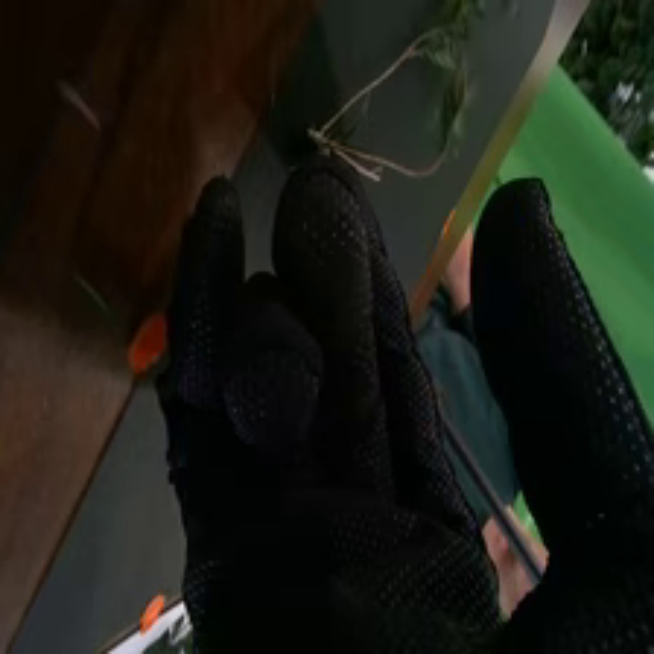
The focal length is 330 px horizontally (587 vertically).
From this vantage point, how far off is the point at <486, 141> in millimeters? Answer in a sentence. From where the picture was taken, the point at <486, 141> is about 380 mm away.
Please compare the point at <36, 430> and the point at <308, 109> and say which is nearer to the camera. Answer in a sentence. Of the two, the point at <36, 430> and the point at <308, 109>, the one nearest the camera is the point at <36, 430>.
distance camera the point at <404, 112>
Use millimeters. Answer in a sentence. The point at <404, 112> appears at a camera distance of 200 mm.
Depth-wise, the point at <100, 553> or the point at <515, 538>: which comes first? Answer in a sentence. Looking at the point at <100, 553> and the point at <515, 538>, the camera sits closer to the point at <100, 553>.
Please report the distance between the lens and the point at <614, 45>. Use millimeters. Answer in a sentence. Along the camera's viewing axis, the point at <614, 45> is 1966 mm out.
